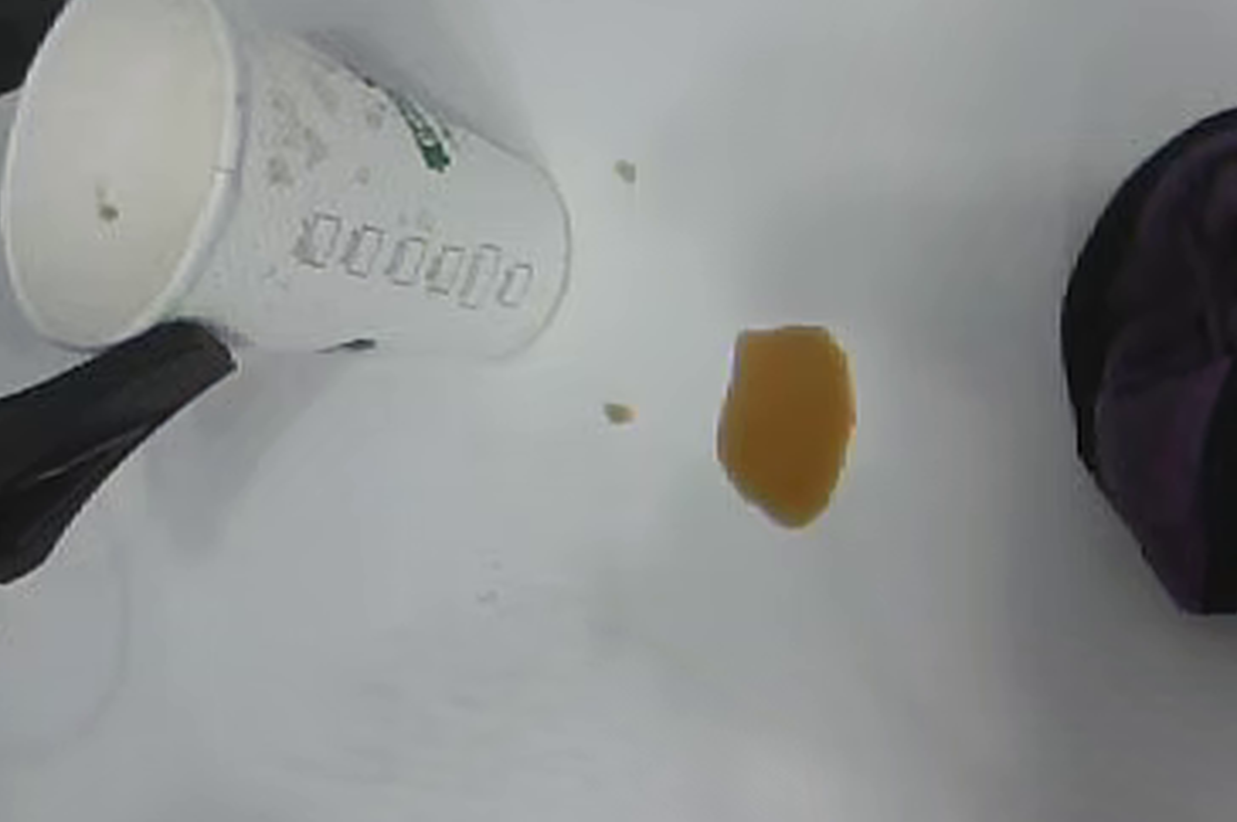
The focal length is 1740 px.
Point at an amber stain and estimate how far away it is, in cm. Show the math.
Position in the image: (790, 395)
Edge pixels: (769, 513), (806, 327)
Apparent span = sqrt((806 - 769)**2 + (513 - 327)**2) = 190 px
Physical span ~ 4.6 cm
Distance = focal length * physical span / apparent span = 1740 * 4.6 / 190 = 42.1 cm
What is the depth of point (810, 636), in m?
0.41
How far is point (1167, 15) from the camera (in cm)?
37.5
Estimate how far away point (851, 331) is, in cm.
41.2
